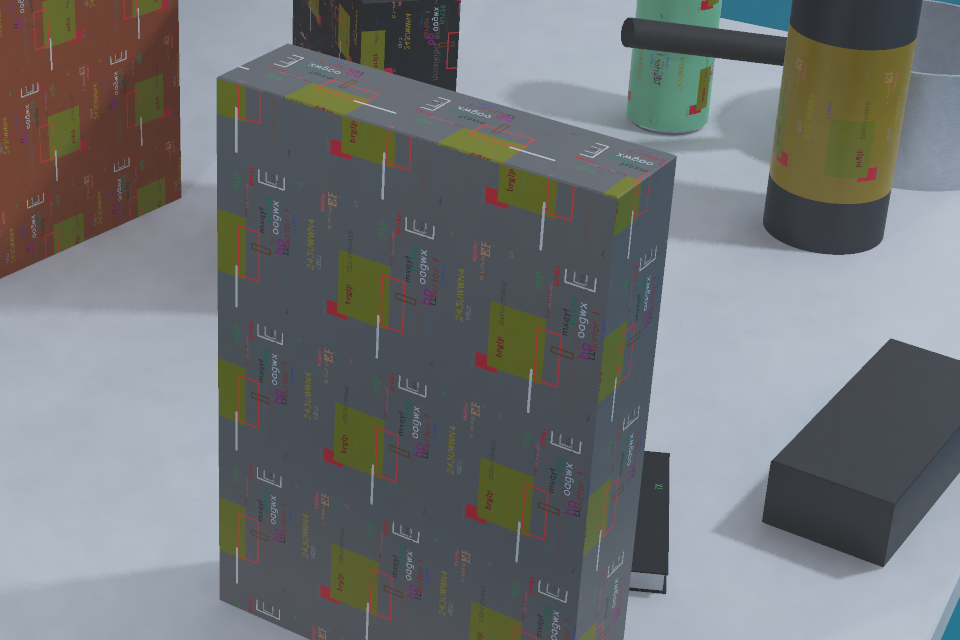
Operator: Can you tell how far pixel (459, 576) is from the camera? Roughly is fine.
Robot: ~97 cm
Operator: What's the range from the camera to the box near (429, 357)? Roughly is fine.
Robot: ~93 cm
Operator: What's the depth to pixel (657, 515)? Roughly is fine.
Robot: ~114 cm
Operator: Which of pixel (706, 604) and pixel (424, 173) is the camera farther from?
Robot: pixel (706, 604)
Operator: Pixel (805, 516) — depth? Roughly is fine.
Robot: ~115 cm
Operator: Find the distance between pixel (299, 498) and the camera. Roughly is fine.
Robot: ~101 cm
